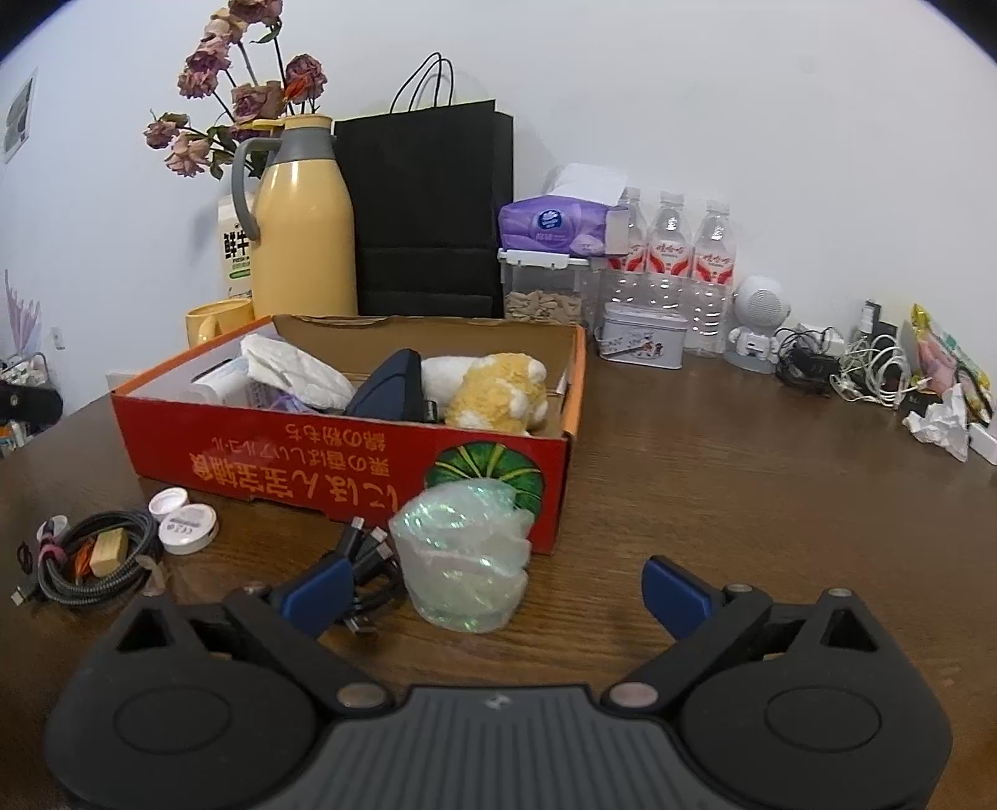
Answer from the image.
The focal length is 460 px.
In reality, the iridescent plastic bag is 5.4 centimetres wide.
From the look of it, the iridescent plastic bag is 17.4 centimetres from the camera.
From where the picture was taken, the plush toy located at (500,395) is about 29.7 centimetres away.
The straight-line distance between the iridescent plastic bag located at (458,535) and the plush toy located at (500,395) is 14.1 centimetres.
